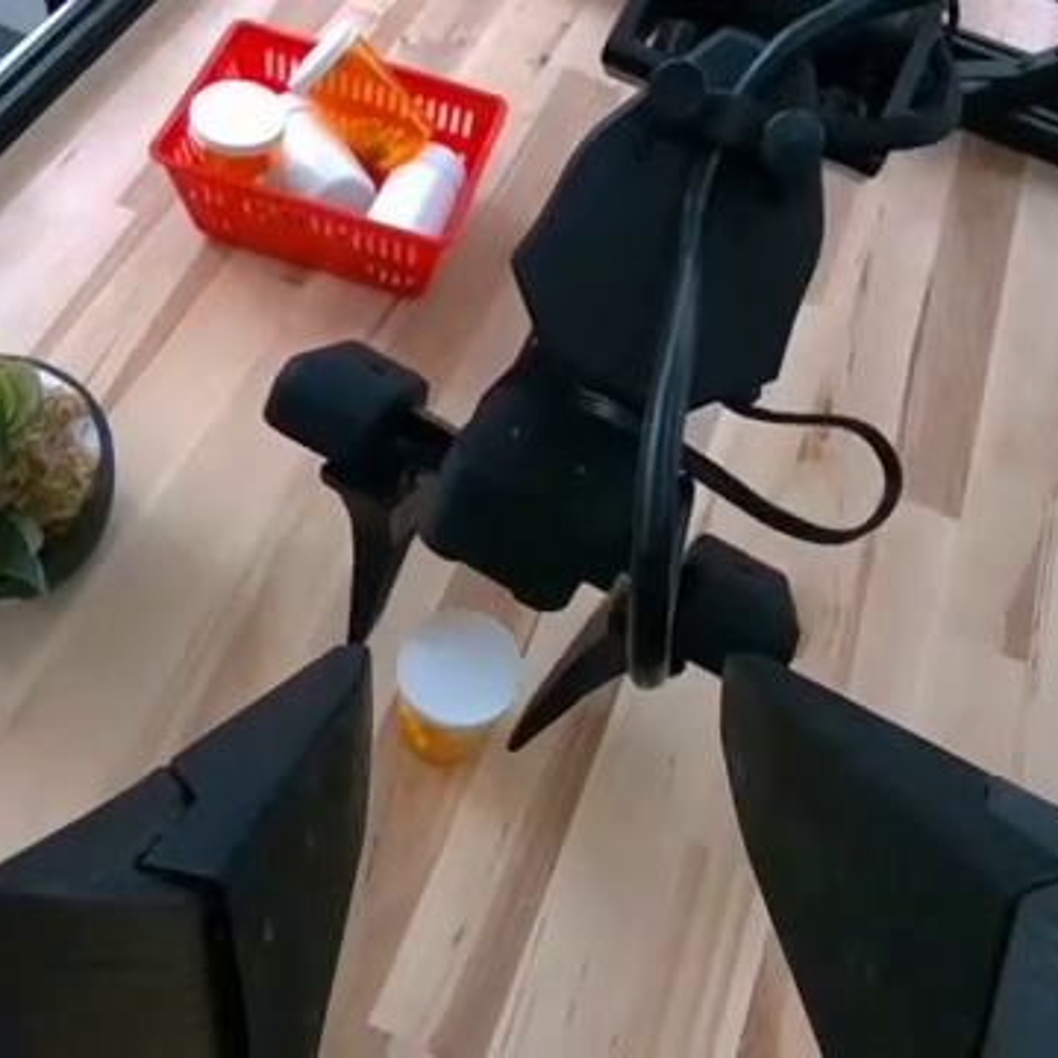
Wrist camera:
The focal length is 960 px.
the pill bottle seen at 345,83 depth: 49 cm
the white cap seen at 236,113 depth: 45 cm
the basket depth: 48 cm
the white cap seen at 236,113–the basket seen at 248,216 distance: 5 cm
